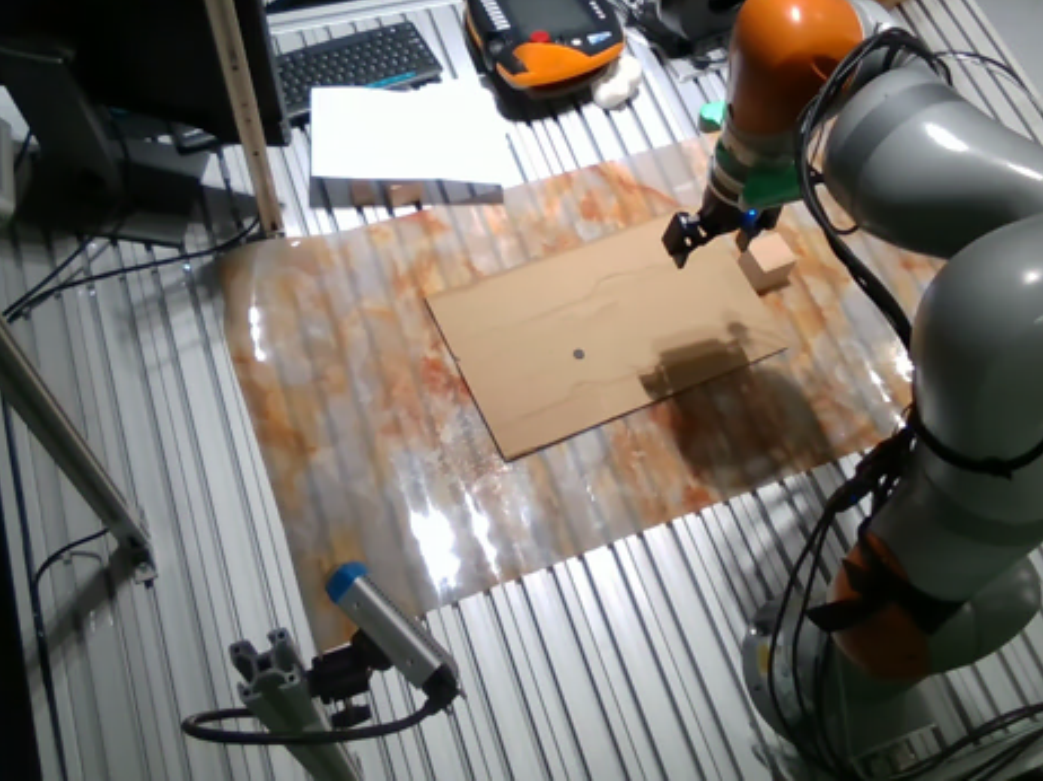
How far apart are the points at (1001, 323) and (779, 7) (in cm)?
40.9
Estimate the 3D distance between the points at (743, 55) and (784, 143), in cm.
11.2
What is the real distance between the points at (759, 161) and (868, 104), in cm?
23.8
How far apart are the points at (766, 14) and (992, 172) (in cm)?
27.9
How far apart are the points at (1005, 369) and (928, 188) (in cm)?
18.6
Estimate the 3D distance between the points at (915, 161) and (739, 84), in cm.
25.8
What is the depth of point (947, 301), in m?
0.737
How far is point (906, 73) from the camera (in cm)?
88.1
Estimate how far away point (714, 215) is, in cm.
122.9
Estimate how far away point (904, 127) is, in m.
0.842
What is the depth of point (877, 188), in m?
0.853
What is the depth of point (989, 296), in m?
0.713
